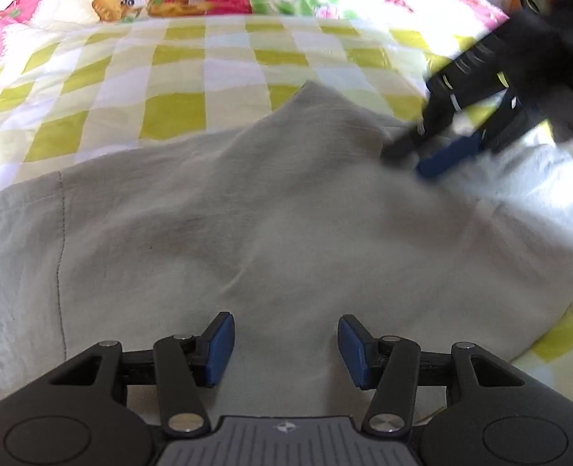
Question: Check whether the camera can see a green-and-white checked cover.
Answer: yes

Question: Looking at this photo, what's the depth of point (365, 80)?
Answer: about 32cm

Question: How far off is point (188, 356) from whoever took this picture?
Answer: about 9cm

